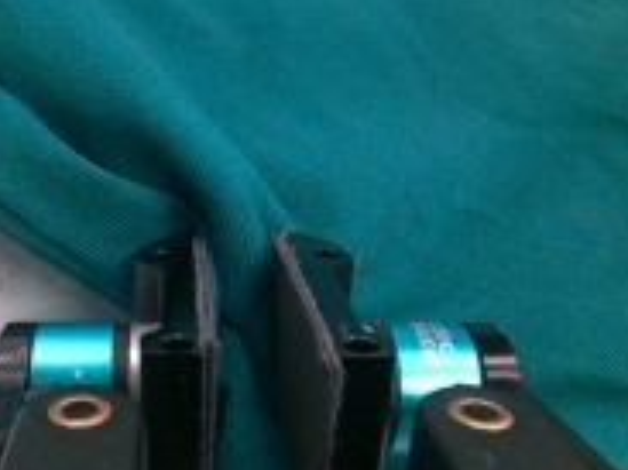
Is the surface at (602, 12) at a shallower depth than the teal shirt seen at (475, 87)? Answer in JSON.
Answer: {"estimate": false}
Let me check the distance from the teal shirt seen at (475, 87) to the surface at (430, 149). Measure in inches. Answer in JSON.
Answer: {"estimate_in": 1.2}
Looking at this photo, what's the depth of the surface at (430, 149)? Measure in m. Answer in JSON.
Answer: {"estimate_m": 0.144}
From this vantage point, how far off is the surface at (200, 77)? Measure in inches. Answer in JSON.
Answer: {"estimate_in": 5.0}
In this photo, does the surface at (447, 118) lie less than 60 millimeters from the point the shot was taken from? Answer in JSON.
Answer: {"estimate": false}
